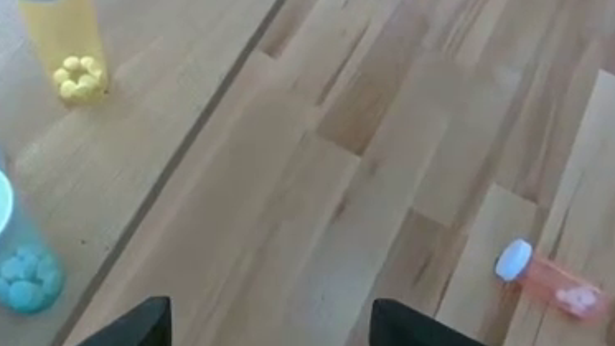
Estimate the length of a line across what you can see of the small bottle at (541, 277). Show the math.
Real span: about 7.4 cm
Edges: (502, 252), (600, 315)
Span in the image = sqrt((600 - 502)^2 + (315 - 252)^2) = 117 px
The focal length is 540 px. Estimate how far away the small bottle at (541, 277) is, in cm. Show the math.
Depth = focal length * real span / span in the image = 540 * 7.4 / 117 = 34.2 cm
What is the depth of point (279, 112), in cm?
38.6
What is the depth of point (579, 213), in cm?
36.9
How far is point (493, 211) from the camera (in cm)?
36.6
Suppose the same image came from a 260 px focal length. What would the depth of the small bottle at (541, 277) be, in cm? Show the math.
Depth = focal length * real span / span in the image = 260 * 7.4 / 117 = 16.4 cm
